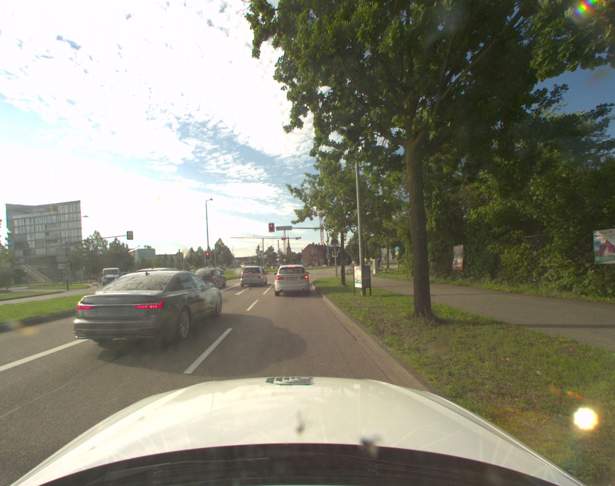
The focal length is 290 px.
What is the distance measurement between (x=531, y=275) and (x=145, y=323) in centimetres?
1155

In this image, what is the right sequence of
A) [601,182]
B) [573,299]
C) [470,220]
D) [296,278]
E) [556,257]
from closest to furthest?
[573,299] < [601,182] < [556,257] < [470,220] < [296,278]

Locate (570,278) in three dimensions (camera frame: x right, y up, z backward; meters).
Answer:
(7.22, -1.01, -8.64)

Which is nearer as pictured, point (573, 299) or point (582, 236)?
point (573, 299)

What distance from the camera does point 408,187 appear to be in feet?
22.6

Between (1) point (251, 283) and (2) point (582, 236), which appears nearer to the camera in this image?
(2) point (582, 236)

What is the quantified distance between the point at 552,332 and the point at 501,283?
7096 mm

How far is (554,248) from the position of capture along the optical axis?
8.96 meters

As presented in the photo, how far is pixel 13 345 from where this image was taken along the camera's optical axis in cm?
546

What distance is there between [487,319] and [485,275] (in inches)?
282

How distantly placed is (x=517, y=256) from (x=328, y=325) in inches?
301

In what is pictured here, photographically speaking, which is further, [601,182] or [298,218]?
[298,218]

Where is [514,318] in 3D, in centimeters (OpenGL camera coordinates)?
(442, -163, -656)

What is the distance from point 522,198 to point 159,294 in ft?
38.3

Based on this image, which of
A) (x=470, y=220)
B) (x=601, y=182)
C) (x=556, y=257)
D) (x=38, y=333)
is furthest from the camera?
(x=470, y=220)

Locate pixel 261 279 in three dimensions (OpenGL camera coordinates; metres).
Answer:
(-3.53, -2.66, -21.17)

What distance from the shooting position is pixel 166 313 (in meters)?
5.14

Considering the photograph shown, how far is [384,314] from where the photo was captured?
7552mm

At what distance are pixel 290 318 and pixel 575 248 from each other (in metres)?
8.32

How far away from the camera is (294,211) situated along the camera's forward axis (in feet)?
60.8

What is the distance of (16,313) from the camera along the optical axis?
8048 mm

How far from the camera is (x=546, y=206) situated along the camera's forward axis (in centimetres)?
924

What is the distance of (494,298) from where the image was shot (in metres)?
9.32
